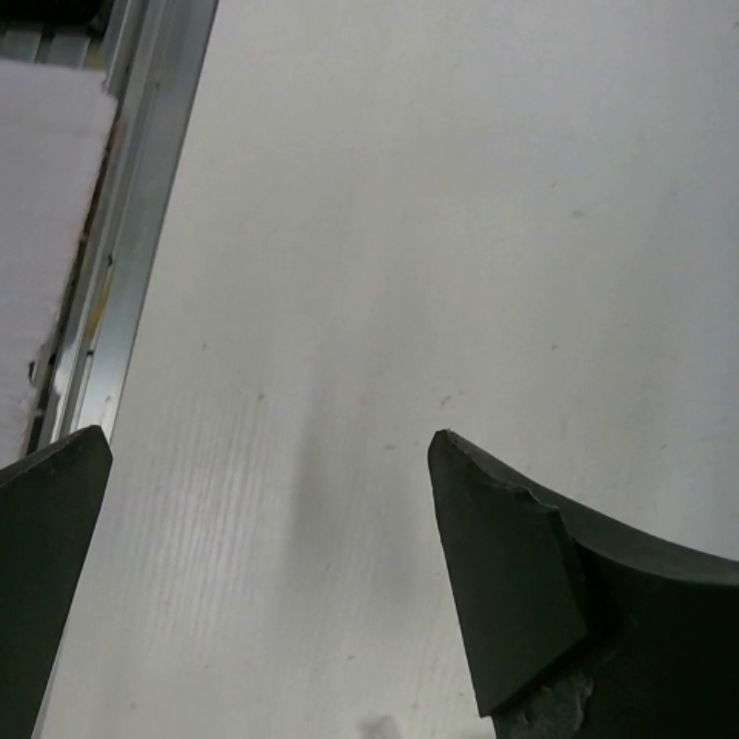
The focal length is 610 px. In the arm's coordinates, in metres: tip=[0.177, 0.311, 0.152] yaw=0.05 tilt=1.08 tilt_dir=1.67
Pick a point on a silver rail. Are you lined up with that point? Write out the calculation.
Silver rail: pixel (131, 233)
Going straight down, the gripper lands at: (303, 468)
Error right in the picture ≈ -0.092 m
Error up in the picture ≈ 0.123 m
Picture right, in the arm's axes = (cos(yaw), sin(yaw)) = (cos(0.05), sin(0.05)) = (0.999, 0.050)
Picture up, in the arm's axes = (-sin(yaw), cos(yaw)) = (-0.050, 0.999)
Move = error right × picture right + error up × picture up = -0.092 × (0.999, 0.050) + 0.123 × (-0.050, 0.999) = (-0.098, 0.118) m
New position = tip + move = (0.177, 0.311) + (-0.098, 0.118) = (0.079, 0.429) m
Length of the move = √((-0.098)² + 0.118²) = 0.153 m
Lined up (within 0.02 m)? 0.153 ≥ 0.02, so no
